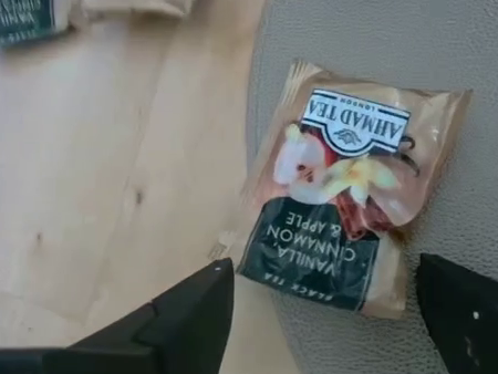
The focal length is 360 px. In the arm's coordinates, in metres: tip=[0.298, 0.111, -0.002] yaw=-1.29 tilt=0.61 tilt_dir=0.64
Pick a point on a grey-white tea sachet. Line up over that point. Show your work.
Grey-white tea sachet: pixel (349, 182)
Going straight down, the gripper lands at: (323, 265)
Error right in the image ≈ 0.010 m
Error up in the image ≈ 0.022 m
Image right, in the arm's axes = (cos(yaw), sin(yaw)) = (cos(-1.29), sin(-1.29)) = (0.277, -0.961)
Image up, in the arm's axes = (-sin(yaw), cos(yaw)) = (0.961, 0.277)
Move = error right × image right + error up × image up = 0.010 × (0.277, -0.961) + 0.022 × (0.961, 0.277) = (0.024, -0.004) m
Goal = tip + move = (0.298, 0.111) + (0.024, -0.004) = (0.322, 0.107) m
Length of the move = √(0.024² + (-0.004)²) = 0.024 m
Already lined up (within 0.02 m)? 0.024 ≥ 0.02, so no
